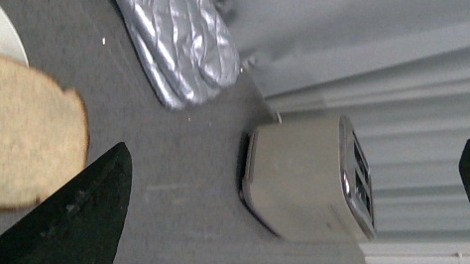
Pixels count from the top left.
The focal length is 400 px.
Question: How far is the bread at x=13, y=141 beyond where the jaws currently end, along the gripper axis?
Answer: Roughly 14.1 centimeters ahead of the tips.

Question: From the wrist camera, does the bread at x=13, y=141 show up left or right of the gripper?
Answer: Left, that's it.

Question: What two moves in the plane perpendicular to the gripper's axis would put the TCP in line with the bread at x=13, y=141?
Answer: Move the gripper 18.1 centimeters to the left and 11.0 centimeters down.

